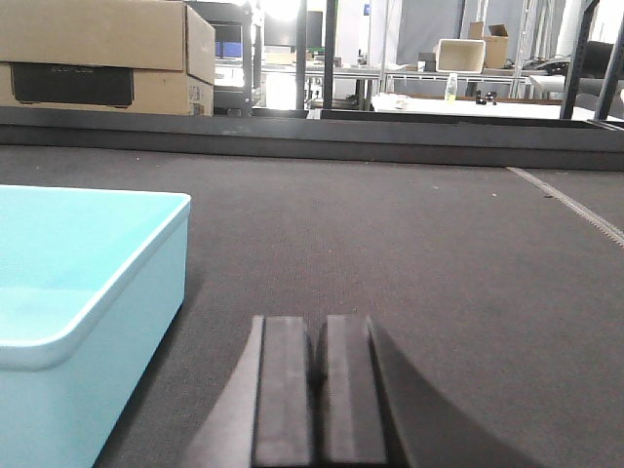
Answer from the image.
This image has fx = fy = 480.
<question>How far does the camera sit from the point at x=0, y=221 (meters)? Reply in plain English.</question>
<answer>The camera is separated from the point at x=0, y=221 by 0.427 m.</answer>
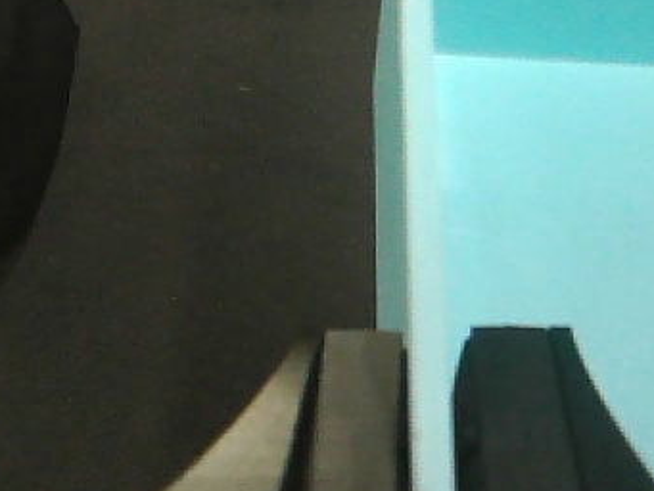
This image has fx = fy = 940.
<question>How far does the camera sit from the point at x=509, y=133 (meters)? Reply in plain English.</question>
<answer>The camera is separated from the point at x=509, y=133 by 0.241 m.</answer>
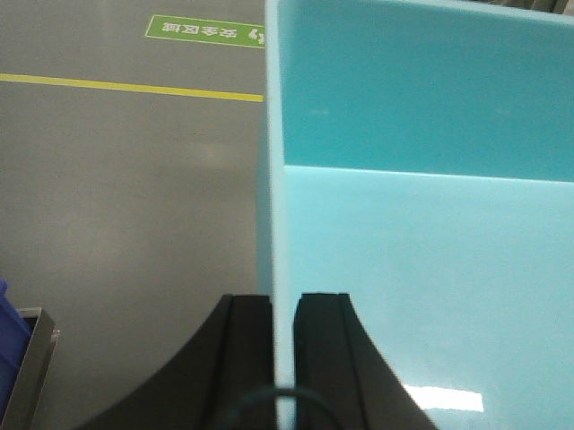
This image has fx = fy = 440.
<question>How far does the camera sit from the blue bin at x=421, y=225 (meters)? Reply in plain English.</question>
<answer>The camera is separated from the blue bin at x=421, y=225 by 0.232 m.</answer>
